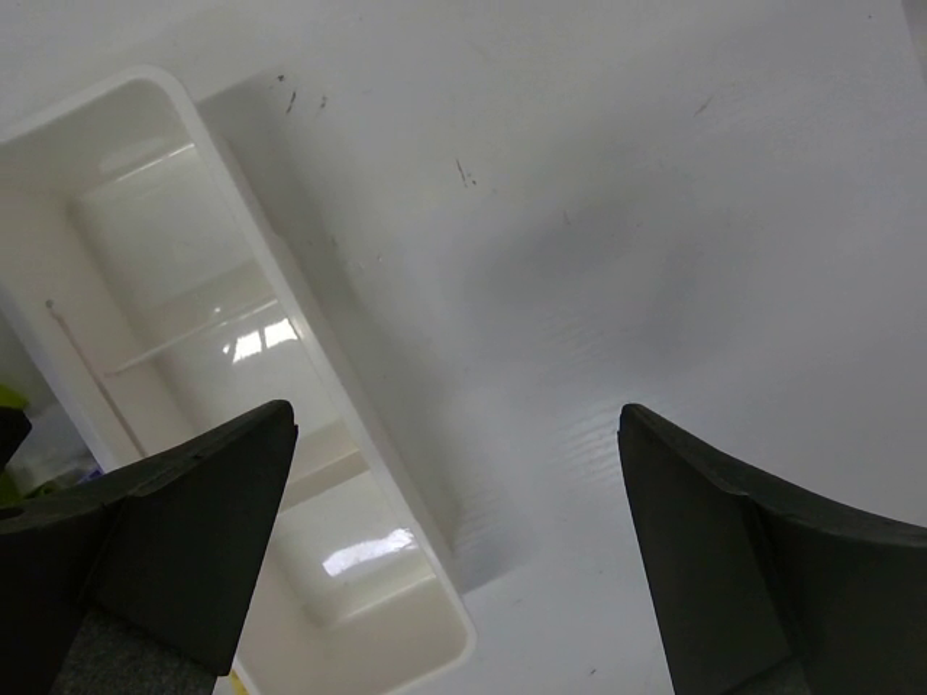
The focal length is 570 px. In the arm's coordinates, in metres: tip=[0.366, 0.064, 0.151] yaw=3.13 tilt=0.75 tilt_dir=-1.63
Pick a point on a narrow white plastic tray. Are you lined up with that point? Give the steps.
Narrow white plastic tray: at (165, 314)
Spot straight below the gripper: (454, 348)
Gap right in the image ~ -0.136 m
Gap up in the image ~ 0.017 m
Image right, in the arm's axes = (cos(yaw), sin(yaw)) = (cos(3.13), sin(3.13)) = (-1.000, 0.012)
Image up, in the arm's axes = (-sin(yaw), cos(yaw)) = (-0.012, -1.000)
Move = gap right * image right + gap up * image up = -0.136 * (-1.000, 0.012) + 0.017 * (-0.012, -1.000) = (0.136, -0.019) m
Target = tip + move = (0.366, 0.064) + (0.136, -0.019) = (0.502, 0.045) m
Length of the move = sqrt(0.136**2 + (-0.019)**2) = 0.137 m
Lined up (within 0.02 m)? 0.137 >= 0.02, so no
